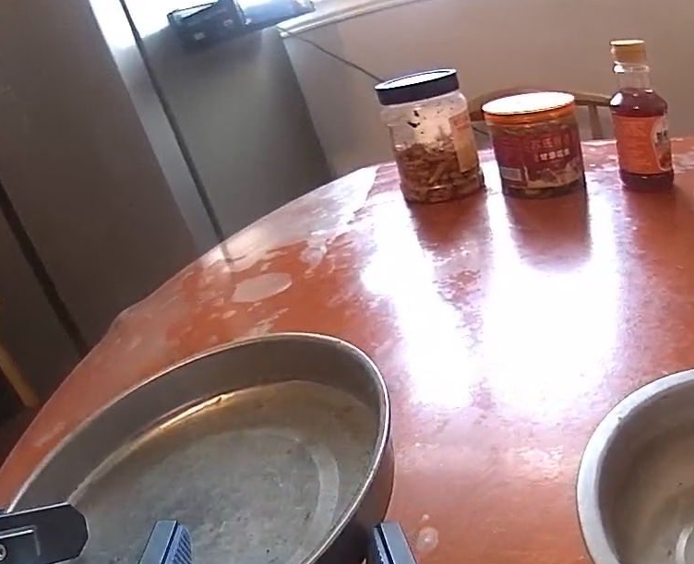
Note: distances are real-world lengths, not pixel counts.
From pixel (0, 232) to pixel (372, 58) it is 101.2 cm.
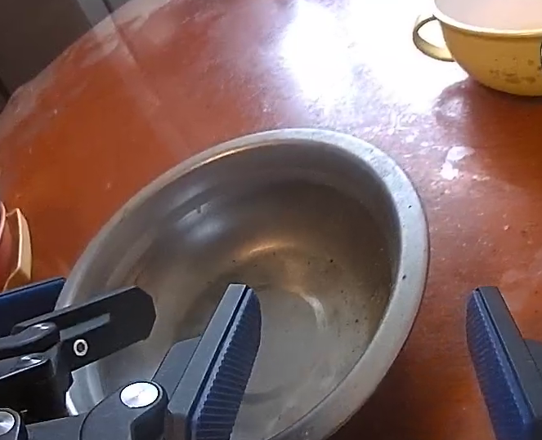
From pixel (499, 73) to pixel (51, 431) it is 21.5 cm.
